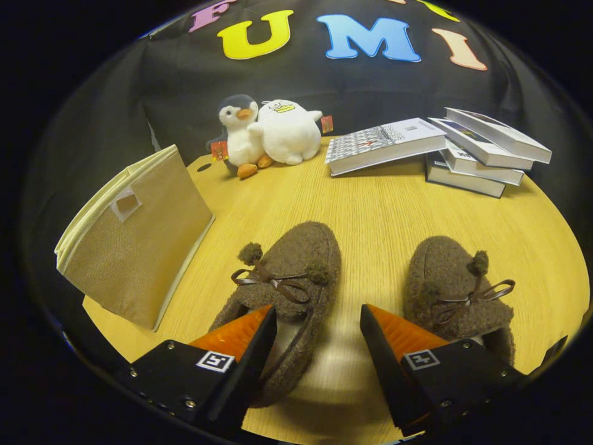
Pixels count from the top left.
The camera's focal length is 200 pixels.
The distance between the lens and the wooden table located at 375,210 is 11.1 inches.
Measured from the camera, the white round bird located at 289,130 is 15.9 inches away.
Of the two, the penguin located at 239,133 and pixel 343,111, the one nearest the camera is the penguin located at 239,133.
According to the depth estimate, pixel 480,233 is 7.6 inches from the camera.
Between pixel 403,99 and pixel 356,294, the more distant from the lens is pixel 403,99.
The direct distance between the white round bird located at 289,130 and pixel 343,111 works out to 13.6 inches.
